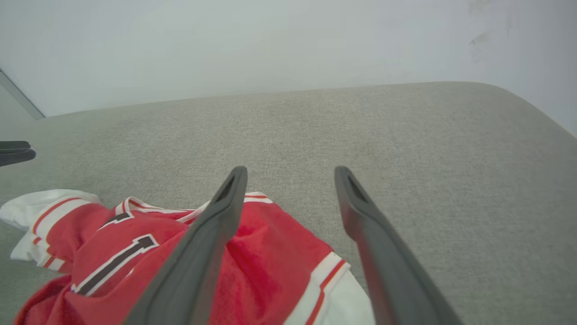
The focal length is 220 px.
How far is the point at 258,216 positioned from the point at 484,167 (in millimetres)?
244

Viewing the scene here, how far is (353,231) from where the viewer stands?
84 millimetres

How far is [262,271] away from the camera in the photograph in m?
0.134

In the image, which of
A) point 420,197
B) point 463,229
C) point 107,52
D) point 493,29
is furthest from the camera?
point 107,52

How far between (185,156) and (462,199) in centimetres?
31.7

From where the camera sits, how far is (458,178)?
0.220 metres

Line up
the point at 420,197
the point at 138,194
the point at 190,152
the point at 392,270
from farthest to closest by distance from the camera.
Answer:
1. the point at 190,152
2. the point at 138,194
3. the point at 420,197
4. the point at 392,270

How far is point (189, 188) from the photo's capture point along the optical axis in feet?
0.814

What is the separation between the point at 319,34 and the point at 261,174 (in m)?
0.412

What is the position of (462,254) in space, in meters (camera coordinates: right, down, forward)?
(0.140, 0.076, 0.169)

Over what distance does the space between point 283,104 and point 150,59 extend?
1.493ft

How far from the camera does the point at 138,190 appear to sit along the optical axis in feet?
0.840

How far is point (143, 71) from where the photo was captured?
23.88 inches

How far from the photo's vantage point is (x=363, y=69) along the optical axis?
54.7 centimetres

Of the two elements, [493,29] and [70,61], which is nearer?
[493,29]

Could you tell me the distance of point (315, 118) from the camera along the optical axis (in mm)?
324

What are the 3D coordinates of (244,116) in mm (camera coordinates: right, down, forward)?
(-68, -70, 352)

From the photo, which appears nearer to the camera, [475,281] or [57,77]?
[475,281]

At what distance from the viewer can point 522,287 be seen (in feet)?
0.488

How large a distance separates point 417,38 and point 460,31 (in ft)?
0.303

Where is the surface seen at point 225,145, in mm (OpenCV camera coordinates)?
(-84, -21, 299)

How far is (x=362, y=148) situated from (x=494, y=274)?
6.35 inches

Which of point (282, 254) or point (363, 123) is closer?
point (282, 254)
